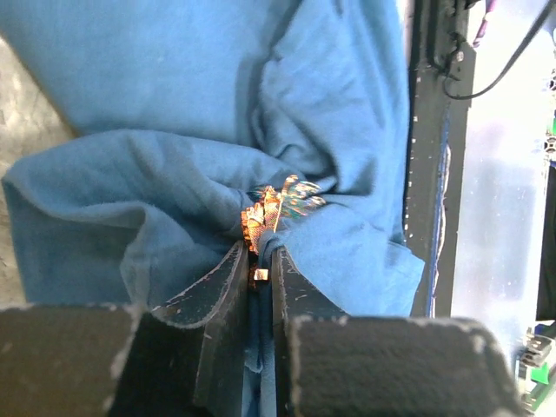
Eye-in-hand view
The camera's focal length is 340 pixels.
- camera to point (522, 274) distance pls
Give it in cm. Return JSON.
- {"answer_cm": 60.7}
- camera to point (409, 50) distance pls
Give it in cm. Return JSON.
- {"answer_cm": 31.8}
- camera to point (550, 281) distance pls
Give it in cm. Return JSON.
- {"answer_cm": 75.9}
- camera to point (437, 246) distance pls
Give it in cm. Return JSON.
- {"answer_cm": 36.5}
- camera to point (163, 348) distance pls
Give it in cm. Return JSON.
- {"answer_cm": 4.5}
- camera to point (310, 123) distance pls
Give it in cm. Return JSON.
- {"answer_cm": 17.6}
